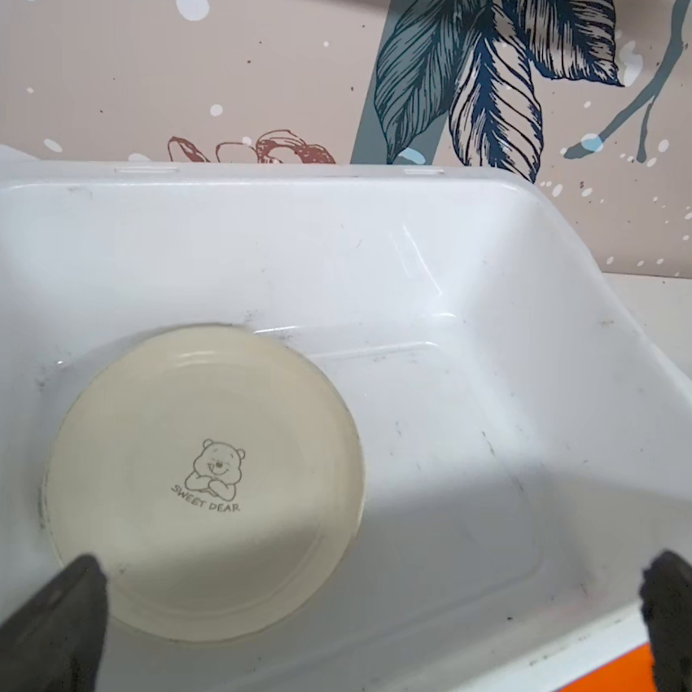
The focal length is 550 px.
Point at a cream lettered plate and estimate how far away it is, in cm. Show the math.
Location: (204, 483)
Edge pixels: (105, 369), (309, 597)
Size in pixels = √((309 − 105)² + (597 − 369)²) = 306 px
Physical size ≈ 19.6 cm
Depth = focal length × physical size ÷ size in pixels = 550 × 19.6 ÷ 306 = 35.2 cm
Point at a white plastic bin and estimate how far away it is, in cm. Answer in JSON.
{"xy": [551, 458], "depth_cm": 44.6}
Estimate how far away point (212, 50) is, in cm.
44.0
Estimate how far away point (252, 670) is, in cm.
31.1
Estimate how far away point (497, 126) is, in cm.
54.4
